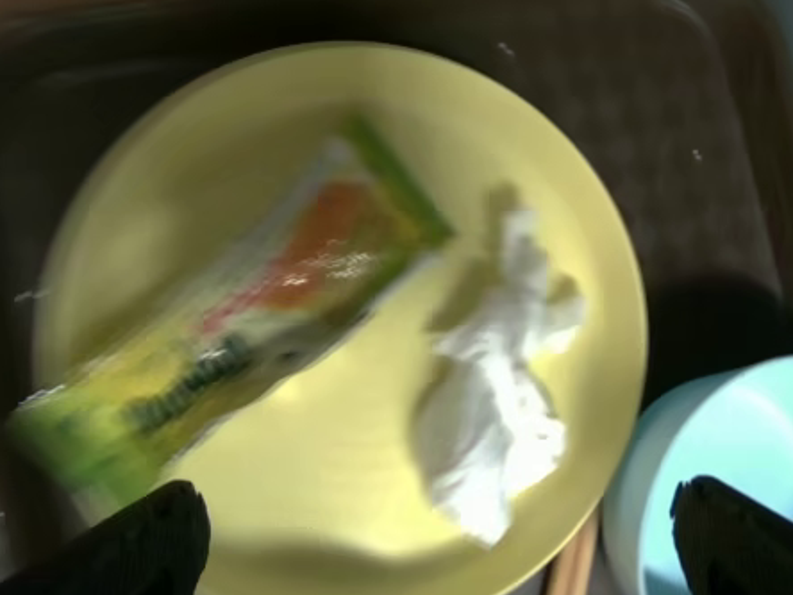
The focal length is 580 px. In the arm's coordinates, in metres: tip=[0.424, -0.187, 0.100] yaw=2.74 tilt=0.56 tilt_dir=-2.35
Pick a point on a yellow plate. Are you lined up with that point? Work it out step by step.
Yellow plate: at (334, 553)
Spot straight below the gripper: (365, 423)
Error right in the image ≈ -0.009 m
Error up in the image ≈ -0.042 m
Image right, in the arm's axes = (cos(yaw), sin(yaw)) = (cos(2.74), sin(2.74)) = (-0.920, 0.391)
Image up, in the arm's axes = (-sin(yaw), cos(yaw)) = (-0.391, -0.920)
Move = error right × image right + error up × image up = -0.009 × (-0.920, 0.391) + (-0.042) × (-0.391, -0.920) = (0.025, 0.035) m
New position = tip + move = (0.424, -0.187) + (0.025, 0.035) = (0.449, -0.152) m
Distance to move = √(0.025² + 0.035²) = 0.043 m
Lined up (within 0.02 m)? 0.043 ≥ 0.02, so no
